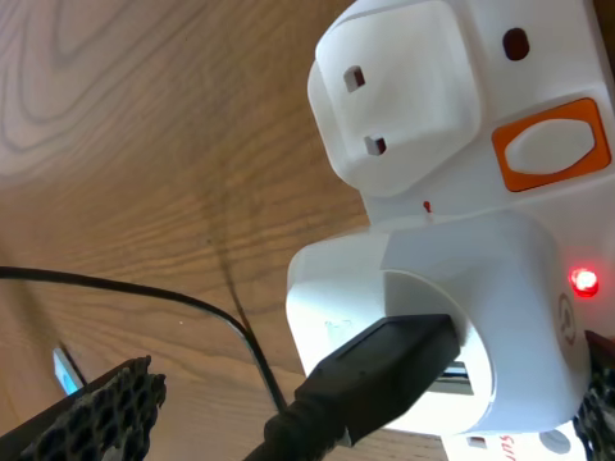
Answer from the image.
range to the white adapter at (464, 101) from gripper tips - 7 centimeters
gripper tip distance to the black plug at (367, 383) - 4 centimeters
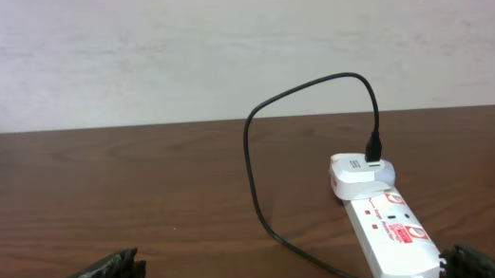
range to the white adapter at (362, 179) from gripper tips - 26 centimeters
